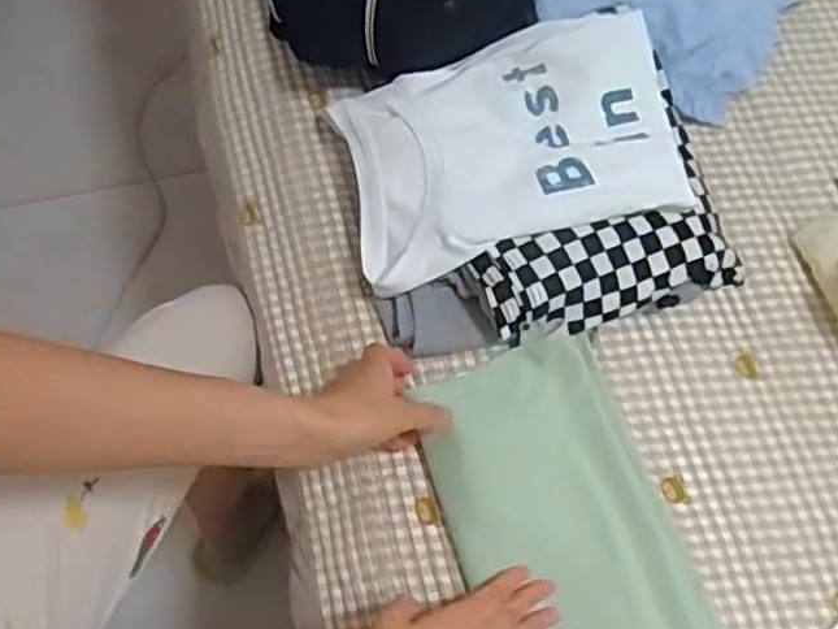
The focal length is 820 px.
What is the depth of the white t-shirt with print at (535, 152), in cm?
71.2
